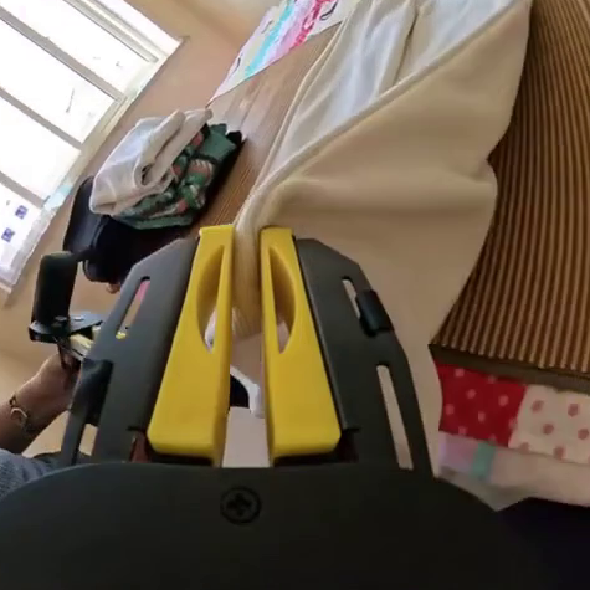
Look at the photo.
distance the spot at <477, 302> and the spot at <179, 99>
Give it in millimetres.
About 2019 millimeters
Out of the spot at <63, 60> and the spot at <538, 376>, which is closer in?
The spot at <538, 376>
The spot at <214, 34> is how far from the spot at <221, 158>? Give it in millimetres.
About 1659 millimeters
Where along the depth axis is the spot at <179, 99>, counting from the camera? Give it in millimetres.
About 1741 millimeters
